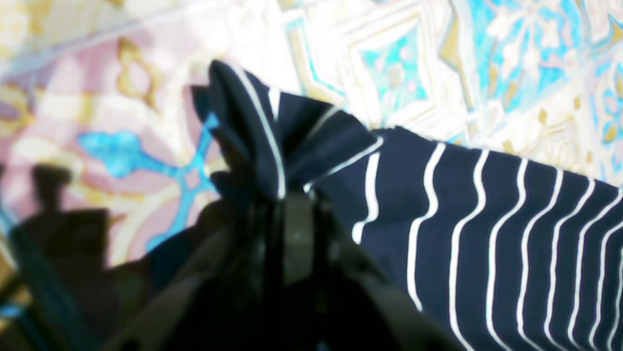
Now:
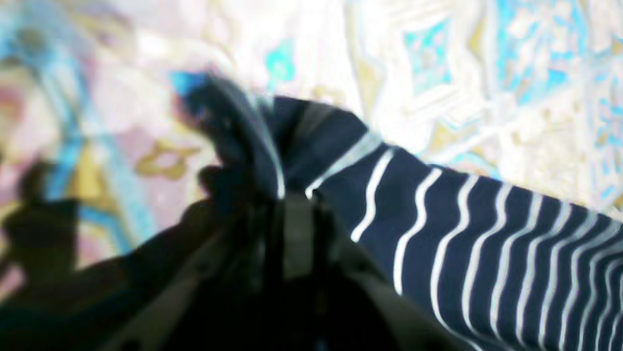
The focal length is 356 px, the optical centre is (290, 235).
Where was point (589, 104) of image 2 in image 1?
[591, 98]
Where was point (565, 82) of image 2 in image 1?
[561, 79]
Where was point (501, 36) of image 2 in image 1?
[479, 39]
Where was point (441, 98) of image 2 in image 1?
[414, 116]
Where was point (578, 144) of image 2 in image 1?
[583, 143]
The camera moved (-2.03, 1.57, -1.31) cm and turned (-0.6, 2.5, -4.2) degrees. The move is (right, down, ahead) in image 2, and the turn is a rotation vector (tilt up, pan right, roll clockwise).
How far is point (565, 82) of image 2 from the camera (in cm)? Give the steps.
In image 1: (561, 79)
Lens distortion: small
Corrected for the turn = (561, 79) rotated by (0.6, -2.5, 4.2) degrees = (549, 99)
Shift in y = 99 - 82 = 17 px
Pixels from centre = 99 - 235 = -136 px
Depth = (focal length * move down - pixels from centre * move ahead) / shift = (356 * 1.57 - (-136) * (-1.31)) / 17 = (558.92 - 178.16) / 17 = 380.76 / 17 = 22.4 cm
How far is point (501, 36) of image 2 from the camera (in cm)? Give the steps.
In image 1: (479, 39)
Lens distortion: small
Corrected for the turn = (479, 39) rotated by (0.6, -2.5, 4.2) degrees = (474, 52)
Shift in x = 474 - 501 = -27 px
Pixels from centre = 474 - 290 = 184 px
Depth = (focal length * move right - pixels from centre * move ahead) / shift = (356 * (-2.03) - 184 * (-1.31)) / (-27) = (-722.68 - (-241.04)) / (-27) = -481.64 / (-27) = 17.8 cm
